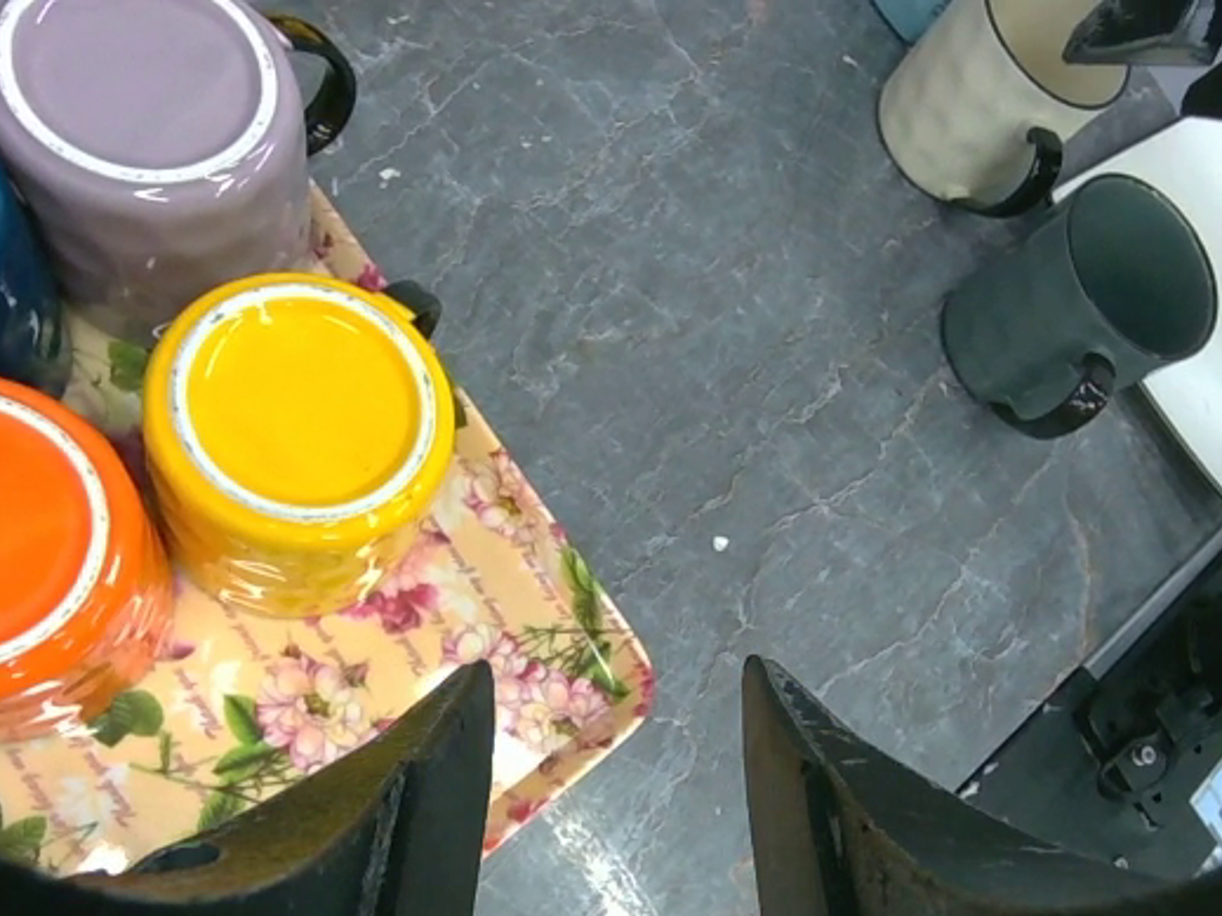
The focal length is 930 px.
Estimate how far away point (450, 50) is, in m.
0.40
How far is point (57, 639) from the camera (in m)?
0.21
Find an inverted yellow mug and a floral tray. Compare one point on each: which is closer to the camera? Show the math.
Inverted yellow mug: at (302, 425), depth ≈ 24.8 cm
Floral tray: at (547, 639), depth ≈ 34.9 cm
Depths: 24.8 < 34.9
Closer: inverted yellow mug
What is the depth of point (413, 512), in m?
0.26
